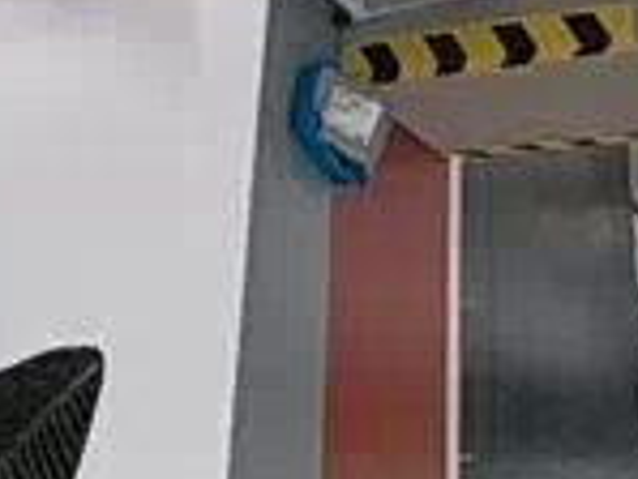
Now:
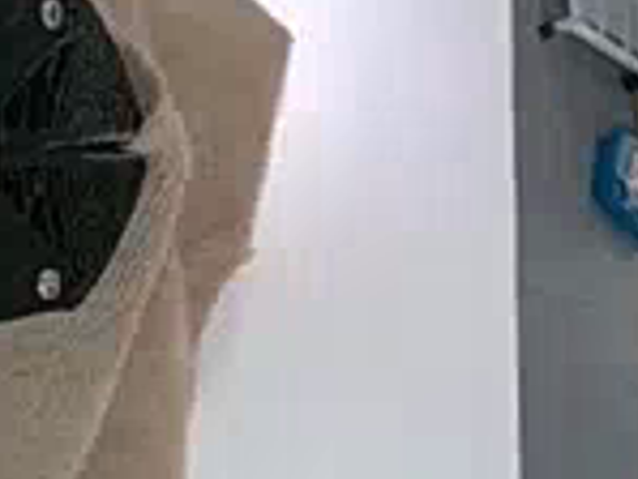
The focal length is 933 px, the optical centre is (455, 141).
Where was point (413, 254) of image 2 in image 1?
[159, 122]
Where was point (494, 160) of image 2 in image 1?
[246, 44]
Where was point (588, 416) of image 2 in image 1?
[257, 340]
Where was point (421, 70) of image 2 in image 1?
out of view
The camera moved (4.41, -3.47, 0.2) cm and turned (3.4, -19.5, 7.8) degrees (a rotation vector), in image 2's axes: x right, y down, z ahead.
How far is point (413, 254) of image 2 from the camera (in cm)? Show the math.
Match in image 1: (159, 122)
Lens distortion: small
Corrected for the turn = (159, 122) rotated by (-3.4, 19.5, -7.8) degrees = (489, 195)
Shift in x = 489 - 413 = 76 px
Pixels from centre = 489 - 455 = 34 px
Depth = (focal length * move right - pixels from centre * move ahead) / shift = (933 * 4.41 - 34 * 0.2) / 76 = (4114.53 - 6.8) / 76 = 4107.73 / 76 = 54.0 cm
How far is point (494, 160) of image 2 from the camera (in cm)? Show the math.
Match in image 1: (246, 44)
Lens distortion: small
Corrected for the turn = (246, 44) rotated by (-3.4, 19.5, -7.8) degrees = (560, 108)
Shift in x = 560 - 494 = 66 px
Pixels from centre = 560 - 455 = 105 px
Depth = (focal length * move right - pixels from centre * move ahead) / shift = (933 * 4.41 - 105 * 0.2) / 66 = (4114.53 - 21) / 66 = 4093.53 / 66 = 62.0 cm
